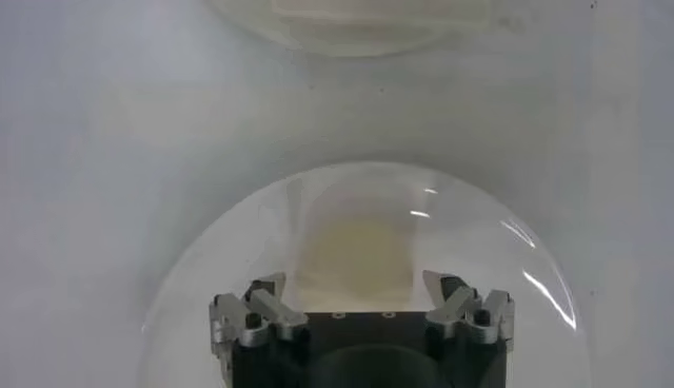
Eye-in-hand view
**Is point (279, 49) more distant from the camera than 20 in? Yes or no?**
no

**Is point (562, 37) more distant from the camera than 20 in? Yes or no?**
no

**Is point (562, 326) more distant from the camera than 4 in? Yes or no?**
yes

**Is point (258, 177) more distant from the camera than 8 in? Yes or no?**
yes

